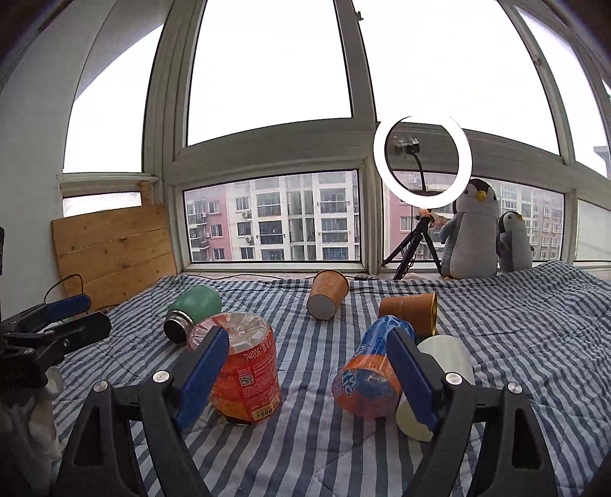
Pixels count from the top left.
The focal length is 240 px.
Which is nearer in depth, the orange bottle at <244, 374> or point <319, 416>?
the orange bottle at <244, 374>

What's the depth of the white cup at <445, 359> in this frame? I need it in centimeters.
roughly 17.7 cm

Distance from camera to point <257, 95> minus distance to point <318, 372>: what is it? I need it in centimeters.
roughly 34.4 cm

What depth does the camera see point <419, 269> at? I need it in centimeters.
roughly 67.1 cm

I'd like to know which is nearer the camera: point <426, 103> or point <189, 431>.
point <189, 431>

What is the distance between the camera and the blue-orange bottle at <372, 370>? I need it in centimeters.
roughly 18.5 cm

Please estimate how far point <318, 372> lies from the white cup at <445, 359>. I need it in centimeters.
roughly 15.8 cm

